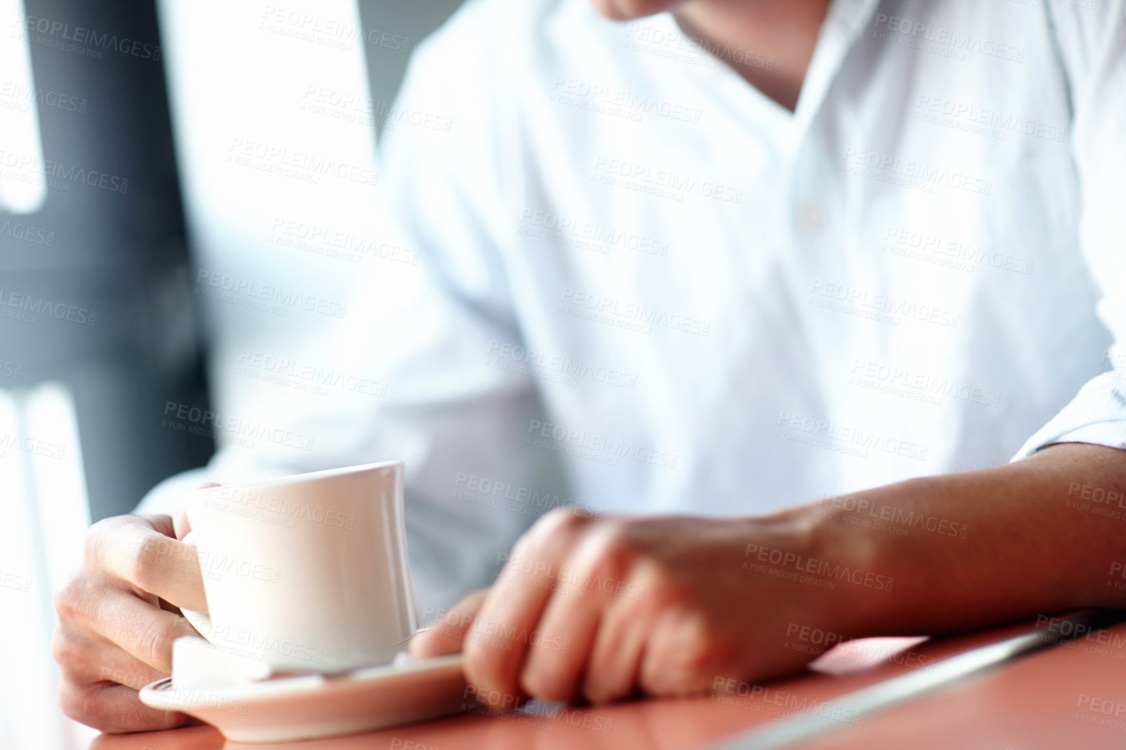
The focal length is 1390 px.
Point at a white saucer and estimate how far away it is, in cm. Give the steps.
Pixel: (321, 702)
Opposite edges: (141, 702), (463, 691)
Size in the image = √((463 - 141)² + (702 - 691)²) = 322 px
Real size ≈ 12.6 cm
Depth = focal length × real size / size in the image = 1390 × 12.6 / 322 = 54.4 cm
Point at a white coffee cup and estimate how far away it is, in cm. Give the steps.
Pixel: (306, 568)
Opposite edges: (201, 563), (407, 572)
Size in the image = √((407 - 201)² + (572 - 563)²) = 206 px
Real size ≈ 8.7 cm
Depth = focal length × real size / size in the image = 1390 × 8.7 / 206 = 58.7 cm
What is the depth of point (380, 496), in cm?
59.4
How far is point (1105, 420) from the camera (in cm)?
71.1
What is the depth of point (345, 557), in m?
0.584
